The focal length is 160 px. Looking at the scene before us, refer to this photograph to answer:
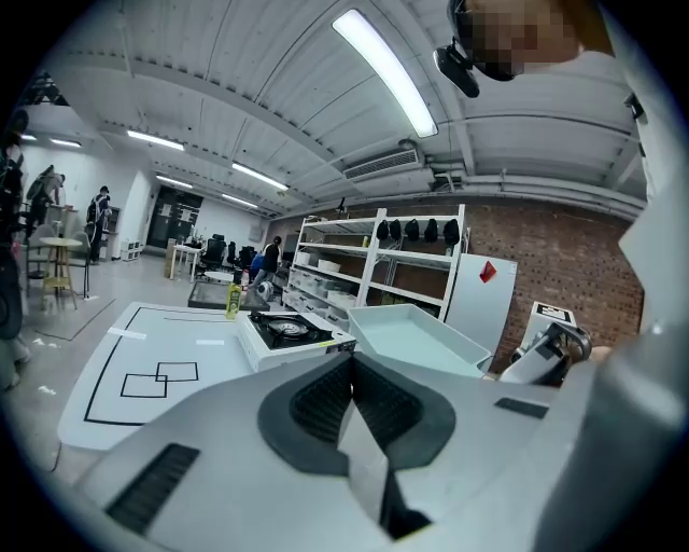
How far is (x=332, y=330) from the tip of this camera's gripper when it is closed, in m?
0.449

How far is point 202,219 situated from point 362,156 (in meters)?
5.261

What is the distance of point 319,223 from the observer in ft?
9.879

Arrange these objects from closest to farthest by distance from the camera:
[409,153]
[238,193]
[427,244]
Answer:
[409,153] → [427,244] → [238,193]

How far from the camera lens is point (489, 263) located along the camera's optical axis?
119.3 cm

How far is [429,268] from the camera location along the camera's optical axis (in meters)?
2.195

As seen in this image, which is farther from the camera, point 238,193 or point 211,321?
point 238,193

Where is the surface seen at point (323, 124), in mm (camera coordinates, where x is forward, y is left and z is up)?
(1718, 325, 2026)

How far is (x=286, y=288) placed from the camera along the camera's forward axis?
125.18 inches

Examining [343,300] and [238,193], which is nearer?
[343,300]

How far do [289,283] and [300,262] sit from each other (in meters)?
0.550

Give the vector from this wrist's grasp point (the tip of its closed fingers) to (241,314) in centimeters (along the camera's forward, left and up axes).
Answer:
(37.7, 36.8, -8.3)

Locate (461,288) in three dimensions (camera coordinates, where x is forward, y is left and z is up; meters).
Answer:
(1.348, -1.074, -0.133)

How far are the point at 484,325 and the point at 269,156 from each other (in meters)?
4.191

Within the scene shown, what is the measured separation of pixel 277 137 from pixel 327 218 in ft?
7.048

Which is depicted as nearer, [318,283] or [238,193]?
[318,283]

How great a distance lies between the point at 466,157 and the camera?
54.80 inches

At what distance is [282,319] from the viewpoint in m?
0.534

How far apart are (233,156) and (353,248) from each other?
3334 mm

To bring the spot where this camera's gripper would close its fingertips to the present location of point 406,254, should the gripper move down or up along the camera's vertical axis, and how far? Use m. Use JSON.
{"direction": "up", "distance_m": 0.272}

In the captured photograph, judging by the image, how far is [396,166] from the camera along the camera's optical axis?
6.301ft

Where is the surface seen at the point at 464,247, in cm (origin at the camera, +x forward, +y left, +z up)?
(181.4, -150.6, 34.7)

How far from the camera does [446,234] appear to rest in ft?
4.691

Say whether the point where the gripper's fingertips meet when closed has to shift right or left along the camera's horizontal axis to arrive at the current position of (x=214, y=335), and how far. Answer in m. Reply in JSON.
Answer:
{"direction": "left", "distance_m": 0.443}

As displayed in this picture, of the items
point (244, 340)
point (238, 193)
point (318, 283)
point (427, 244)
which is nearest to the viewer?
point (244, 340)

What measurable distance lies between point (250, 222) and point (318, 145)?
13.675 feet

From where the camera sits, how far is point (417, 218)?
170.8 centimetres
